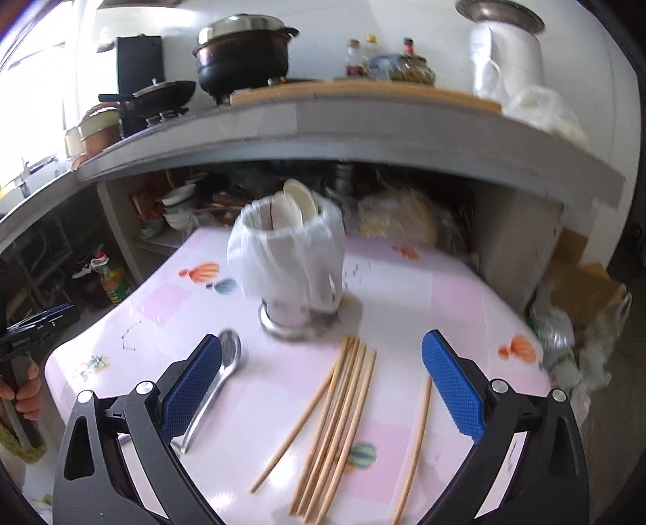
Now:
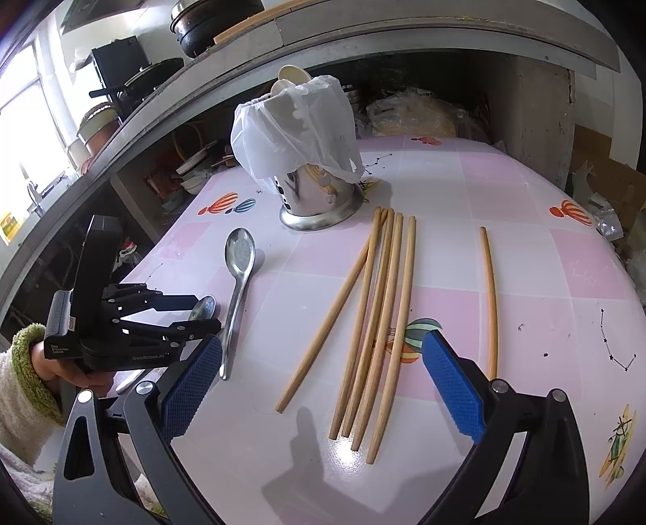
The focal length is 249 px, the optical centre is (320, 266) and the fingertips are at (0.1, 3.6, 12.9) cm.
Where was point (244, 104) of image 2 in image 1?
[247, 225]
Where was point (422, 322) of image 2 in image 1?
[363, 445]
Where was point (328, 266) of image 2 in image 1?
[296, 385]
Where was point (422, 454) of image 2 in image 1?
out of view
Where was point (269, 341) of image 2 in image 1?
[238, 445]
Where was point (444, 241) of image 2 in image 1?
[396, 378]
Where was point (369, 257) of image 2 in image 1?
[332, 383]
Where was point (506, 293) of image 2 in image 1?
[432, 431]
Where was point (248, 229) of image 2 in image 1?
[237, 331]
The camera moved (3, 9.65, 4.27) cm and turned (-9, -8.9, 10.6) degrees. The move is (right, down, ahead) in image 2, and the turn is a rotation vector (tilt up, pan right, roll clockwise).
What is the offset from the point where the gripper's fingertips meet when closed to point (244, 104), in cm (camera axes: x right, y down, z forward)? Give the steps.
In image 1: (247, 225)
Lens distortion: too large to triangulate
Depth: about 23.2 cm
Right of the camera: about -8.7 cm
Down from the camera: about -18.6 cm
From the fingertips = (right, down, depth) - fingertips = (-8.7, -18.6, 23.2) - (0.1, 3.6, 12.9) = (-8.8, -22.2, 10.3) cm
If I closed now, would that point be between the fingertips? no
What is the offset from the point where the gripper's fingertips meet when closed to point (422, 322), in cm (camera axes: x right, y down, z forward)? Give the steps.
In image 1: (363, 445)
Lens distortion: too large to triangulate
Depth: about 17.8 cm
Right of the camera: about 7.9 cm
Down from the camera: about 4.3 cm
From the fingertips = (right, down, depth) - fingertips = (7.9, 4.3, 17.8) - (0.1, 3.6, 12.9) = (7.8, 0.7, 4.9) cm
If I closed now, would that point be between the fingertips? no
